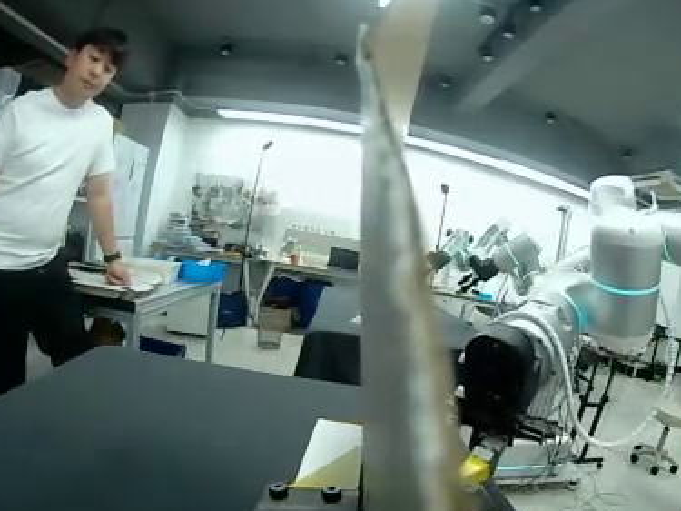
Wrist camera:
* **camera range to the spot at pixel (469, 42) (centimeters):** 332.0
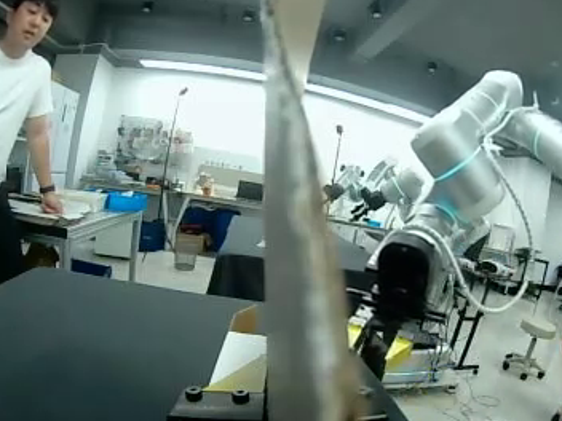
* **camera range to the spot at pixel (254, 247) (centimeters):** 128.5
